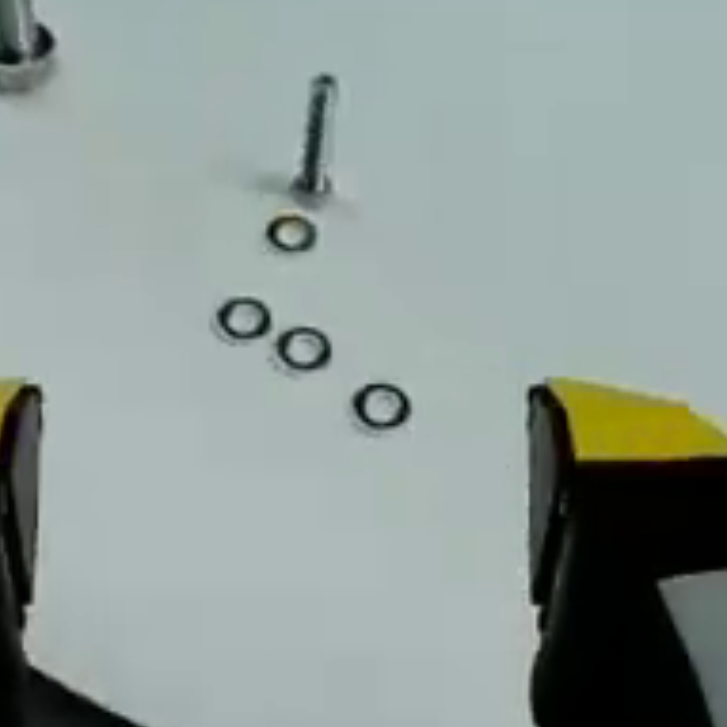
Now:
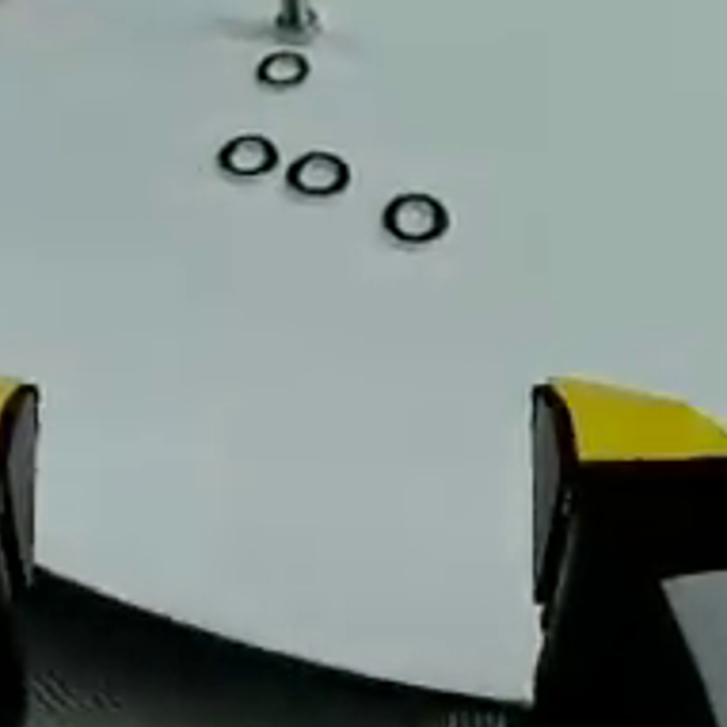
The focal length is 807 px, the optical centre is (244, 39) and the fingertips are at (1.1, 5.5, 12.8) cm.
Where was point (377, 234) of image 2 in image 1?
[346, 416]
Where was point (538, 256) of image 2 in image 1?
[485, 458]
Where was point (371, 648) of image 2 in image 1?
out of view
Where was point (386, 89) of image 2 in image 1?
[383, 261]
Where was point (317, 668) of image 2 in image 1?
out of view
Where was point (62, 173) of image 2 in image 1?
[72, 300]
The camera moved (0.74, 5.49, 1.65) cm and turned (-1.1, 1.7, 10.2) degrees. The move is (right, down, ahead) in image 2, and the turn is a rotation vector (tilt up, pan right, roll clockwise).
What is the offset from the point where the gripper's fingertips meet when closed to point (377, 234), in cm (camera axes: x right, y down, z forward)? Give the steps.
Match in image 1: (346, 416)
Lens distortion: too large to triangulate
Depth by eye: about 22.9 cm
Right of the camera: about 3.9 cm
Down from the camera: about 5.7 cm
From the fingertips = (right, down, depth) - fingertips = (3.9, 5.7, 22.9) - (1.1, 5.5, 12.8) = (2.8, 0.2, 10.1) cm
Would closing now pinch that exact spot? no
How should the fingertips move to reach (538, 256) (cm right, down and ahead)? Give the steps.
Match in image 1: (485, 458)
Lens distortion: too large to triangulate
Depth by eye: about 21.5 cm
Right of the camera: about 8.4 cm
Down from the camera: about 6.3 cm
From the fingertips = (right, down, depth) - fingertips = (8.4, 6.3, 21.5) - (1.1, 5.5, 12.8) = (7.3, 0.8, 8.7) cm
Would closing now pinch that exact spot? no
